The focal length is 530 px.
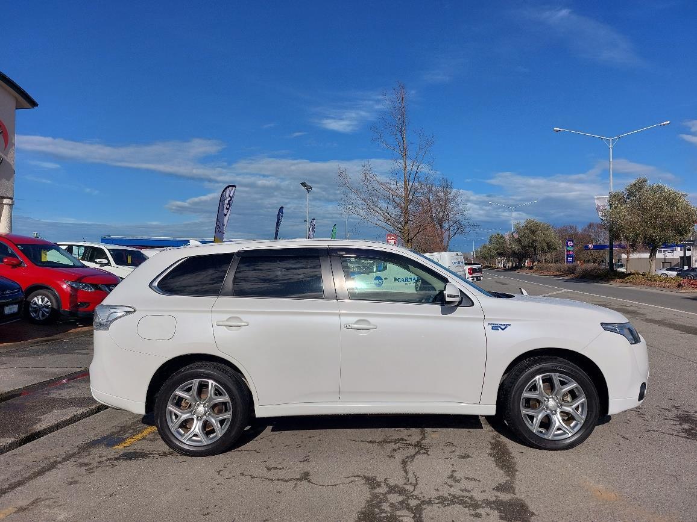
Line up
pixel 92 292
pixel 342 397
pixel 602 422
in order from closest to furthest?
pixel 342 397 → pixel 602 422 → pixel 92 292

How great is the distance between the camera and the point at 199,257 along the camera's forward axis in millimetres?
4730

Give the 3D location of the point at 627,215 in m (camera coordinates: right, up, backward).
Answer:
(17.07, 2.76, -32.44)

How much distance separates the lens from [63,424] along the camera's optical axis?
525 cm

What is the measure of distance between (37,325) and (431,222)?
26.9 m

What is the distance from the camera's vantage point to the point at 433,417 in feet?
17.8

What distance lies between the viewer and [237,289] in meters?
4.58

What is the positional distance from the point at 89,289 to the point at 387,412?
8866 millimetres

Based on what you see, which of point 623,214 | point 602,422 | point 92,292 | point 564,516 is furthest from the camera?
point 623,214

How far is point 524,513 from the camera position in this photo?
3439 mm

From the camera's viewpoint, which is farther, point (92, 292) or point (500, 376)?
point (92, 292)

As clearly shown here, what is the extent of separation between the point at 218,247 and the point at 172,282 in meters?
0.51

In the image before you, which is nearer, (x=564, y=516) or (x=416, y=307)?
(x=564, y=516)

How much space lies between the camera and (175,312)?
4.42 metres

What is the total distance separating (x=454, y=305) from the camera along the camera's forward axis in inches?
174

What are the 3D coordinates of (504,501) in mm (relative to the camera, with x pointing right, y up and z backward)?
(1063, -1639, -3609)

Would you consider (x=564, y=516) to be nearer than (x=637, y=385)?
Yes

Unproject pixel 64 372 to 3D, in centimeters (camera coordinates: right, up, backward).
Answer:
(-383, -152, -718)

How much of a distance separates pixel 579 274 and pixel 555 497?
150 ft

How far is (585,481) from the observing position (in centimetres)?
392

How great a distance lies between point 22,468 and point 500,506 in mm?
3706

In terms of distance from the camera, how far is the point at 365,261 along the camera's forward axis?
15.3 ft

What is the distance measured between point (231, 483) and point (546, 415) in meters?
2.60
